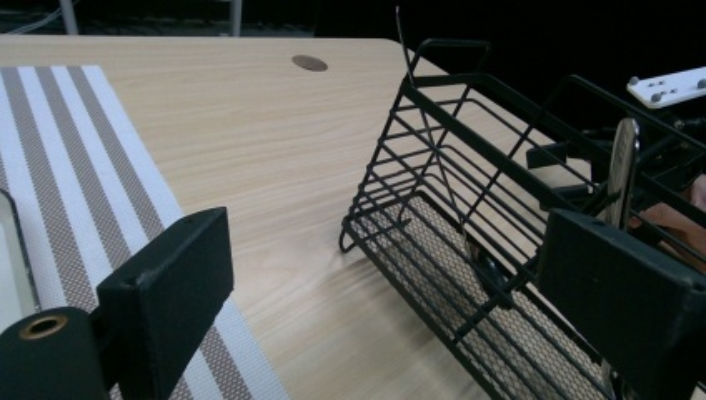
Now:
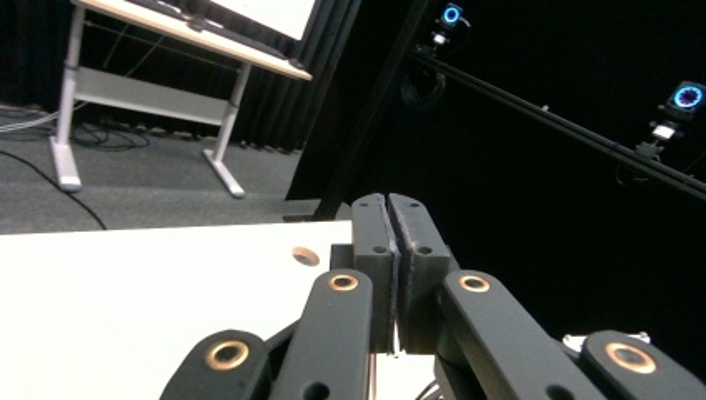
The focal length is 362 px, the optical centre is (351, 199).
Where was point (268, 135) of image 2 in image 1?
[285, 11]
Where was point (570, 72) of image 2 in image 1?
out of view
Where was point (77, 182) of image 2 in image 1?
hidden
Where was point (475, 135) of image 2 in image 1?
out of view
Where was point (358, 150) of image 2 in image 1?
[382, 0]
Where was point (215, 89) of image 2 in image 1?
out of view
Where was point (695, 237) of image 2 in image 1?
out of view
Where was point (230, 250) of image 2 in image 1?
[220, 56]
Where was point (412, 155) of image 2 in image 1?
out of view
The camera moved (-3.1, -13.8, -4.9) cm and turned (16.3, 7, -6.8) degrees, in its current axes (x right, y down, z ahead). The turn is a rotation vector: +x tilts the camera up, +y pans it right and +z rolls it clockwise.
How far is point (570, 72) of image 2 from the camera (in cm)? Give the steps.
Same point in image 1: out of view, so can't triangulate
Depth ≈ 126.3 cm
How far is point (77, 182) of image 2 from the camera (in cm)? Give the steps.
Same point in image 1: hidden, so can't triangulate
Depth ≈ 140.9 cm
